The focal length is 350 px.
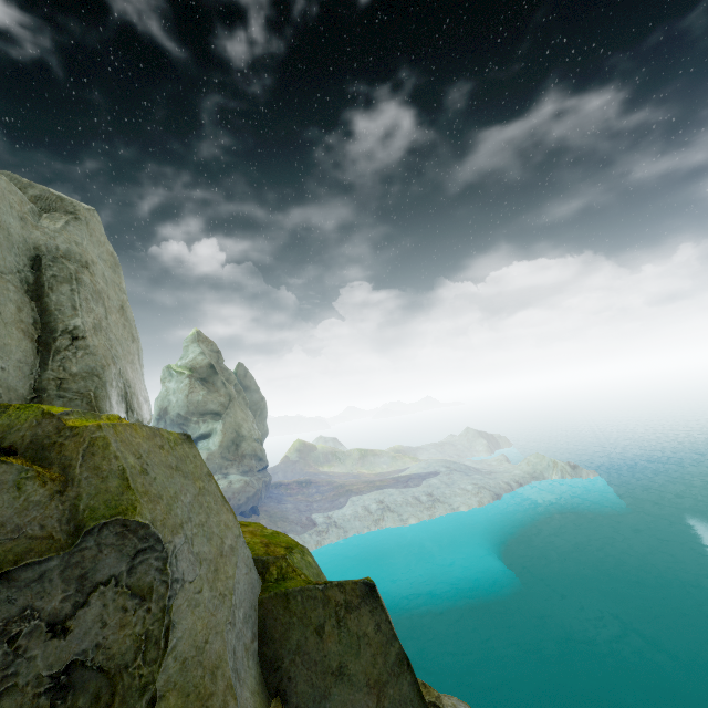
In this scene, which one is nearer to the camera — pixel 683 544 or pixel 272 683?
pixel 272 683

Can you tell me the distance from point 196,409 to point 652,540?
6642cm

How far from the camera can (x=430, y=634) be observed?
33.2 metres

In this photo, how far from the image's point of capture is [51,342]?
9.55 metres

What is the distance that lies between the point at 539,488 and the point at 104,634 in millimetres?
63775

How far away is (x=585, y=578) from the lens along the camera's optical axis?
44.9 meters

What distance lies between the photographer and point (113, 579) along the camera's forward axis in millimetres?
6117

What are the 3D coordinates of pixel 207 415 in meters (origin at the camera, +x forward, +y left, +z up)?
(54.53, 22.58, -9.46)

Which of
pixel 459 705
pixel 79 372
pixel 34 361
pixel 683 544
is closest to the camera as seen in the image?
pixel 34 361

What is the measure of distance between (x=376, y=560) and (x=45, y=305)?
4154 cm

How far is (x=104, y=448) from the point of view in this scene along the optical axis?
6.97 m

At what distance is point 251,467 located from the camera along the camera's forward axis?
51906mm

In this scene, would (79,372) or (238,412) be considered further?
(238,412)

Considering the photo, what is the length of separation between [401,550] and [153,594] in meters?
41.7

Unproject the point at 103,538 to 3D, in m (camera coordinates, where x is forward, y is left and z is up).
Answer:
(6.12, 4.33, -3.18)

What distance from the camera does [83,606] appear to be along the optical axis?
18.9ft

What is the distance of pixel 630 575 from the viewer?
44.0m

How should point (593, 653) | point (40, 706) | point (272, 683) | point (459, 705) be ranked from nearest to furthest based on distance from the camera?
point (40, 706) → point (272, 683) → point (459, 705) → point (593, 653)

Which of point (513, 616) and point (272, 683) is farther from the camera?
point (513, 616)

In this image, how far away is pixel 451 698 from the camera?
1230 centimetres

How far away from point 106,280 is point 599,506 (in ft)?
215

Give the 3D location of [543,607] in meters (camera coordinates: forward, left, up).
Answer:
(36.28, -19.44, -26.02)

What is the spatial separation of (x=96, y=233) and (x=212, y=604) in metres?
13.4
